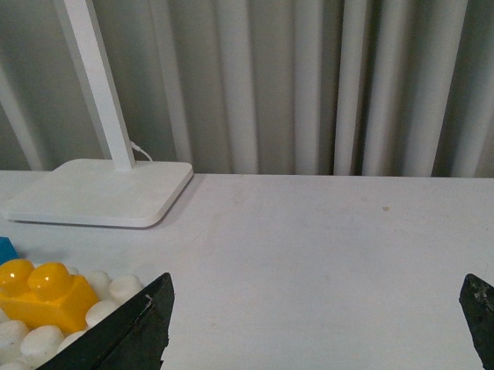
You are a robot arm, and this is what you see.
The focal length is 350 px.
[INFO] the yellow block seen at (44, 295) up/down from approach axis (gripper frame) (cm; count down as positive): 10.7
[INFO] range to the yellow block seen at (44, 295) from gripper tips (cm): 22.7
